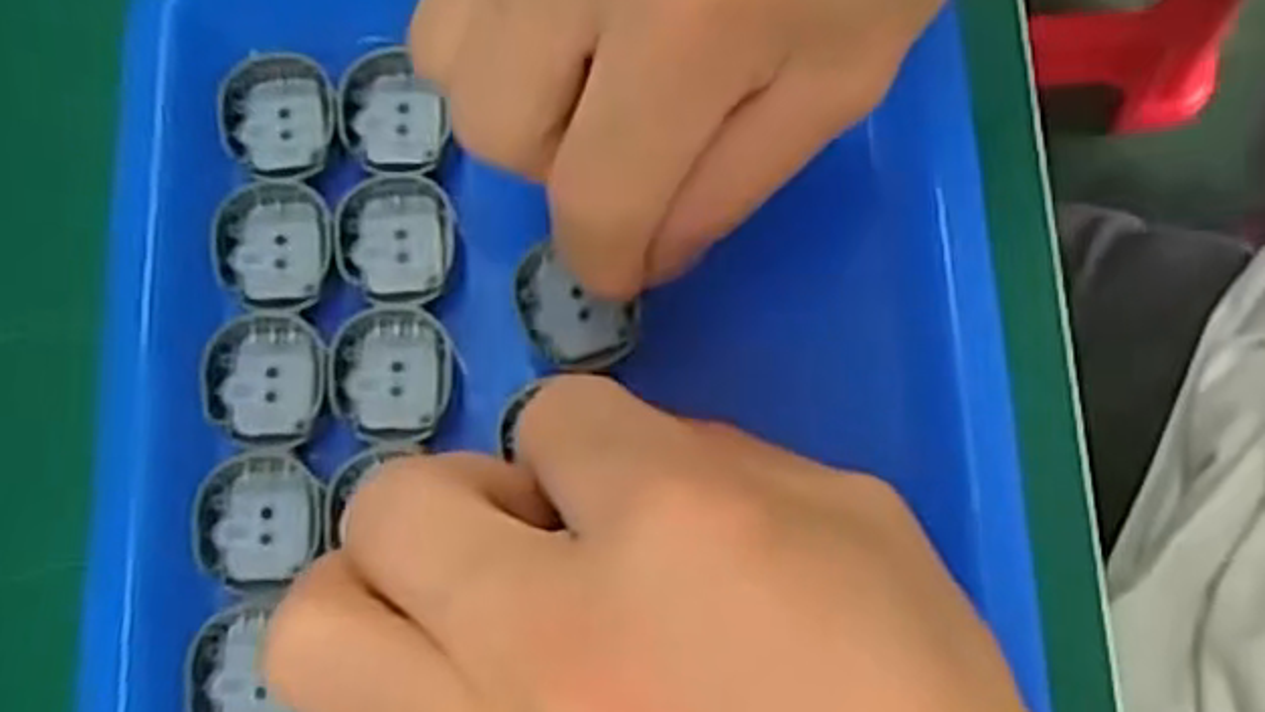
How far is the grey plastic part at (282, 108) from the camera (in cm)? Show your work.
Edges: (275, 53), (275, 178)
Actual size: about 2.8 cm
Size in the image = 178 - 53 = 125 px
Focal length: about 1280 px
Distance = focal length * actual size / size in the image = 1280 * 2.8 / 125 = 28.7 cm
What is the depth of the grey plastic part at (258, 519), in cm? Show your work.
Edges: (256, 452), (256, 585)
Actual size: about 2.7 cm
Size in the image = 585 - 452 = 133 px
Distance = focal length * actual size / size in the image = 1280 * 2.7 / 133 = 26.0 cm
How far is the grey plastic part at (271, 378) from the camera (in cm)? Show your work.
Edges: (264, 312), (263, 444)
Actual size: about 2.7 cm
Size in the image = sqrt((264 - 263)^2 + (444 - 312)^2) = 132 px
Distance = focal length * actual size / size in the image = 1280 * 2.7 / 132 = 26.2 cm
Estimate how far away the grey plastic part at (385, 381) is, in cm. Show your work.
Edges: (393, 306), (392, 440)
Actual size: about 2.8 cm
Size in the image = sqrt((393 - 392)^2 + (440 - 306)^2) = 134 px
Distance = focal length * actual size / size in the image = 1280 * 2.8 / 134 = 26.7 cm
